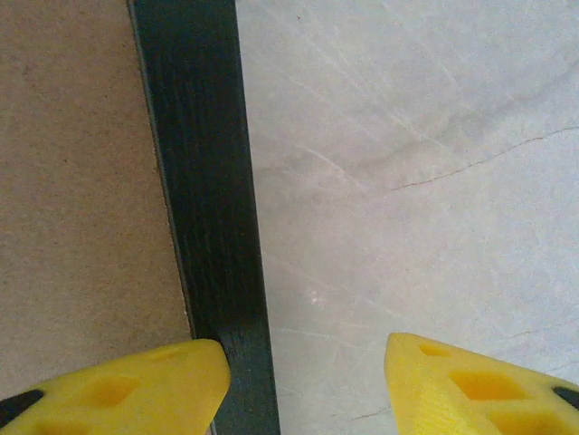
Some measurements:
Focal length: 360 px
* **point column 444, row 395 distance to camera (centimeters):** 6.1
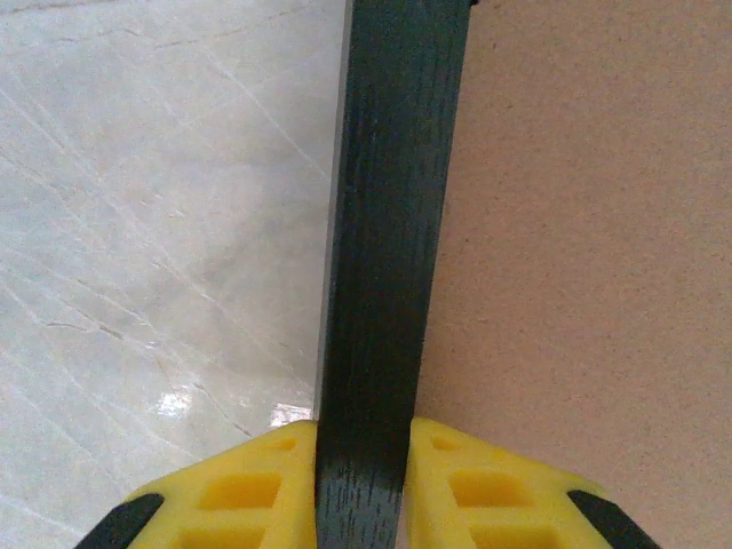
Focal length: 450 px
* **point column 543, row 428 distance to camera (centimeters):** 12.1
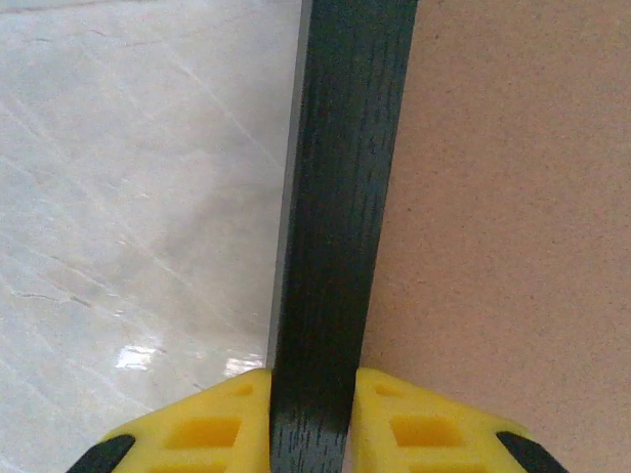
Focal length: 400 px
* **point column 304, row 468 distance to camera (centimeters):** 8.8
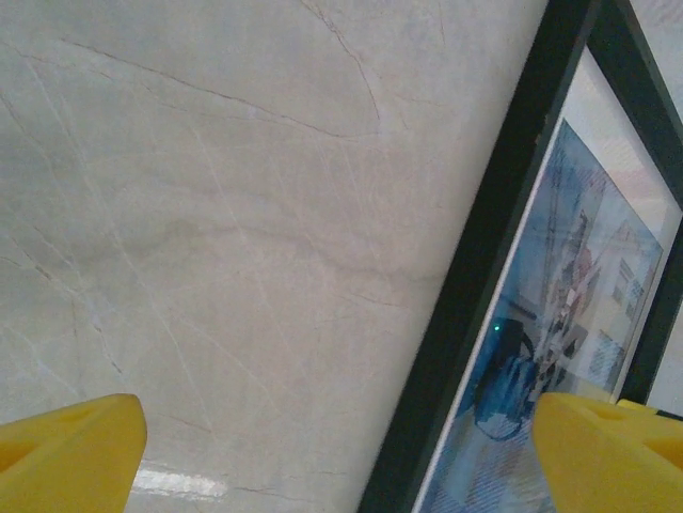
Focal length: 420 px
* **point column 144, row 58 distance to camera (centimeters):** 12.8
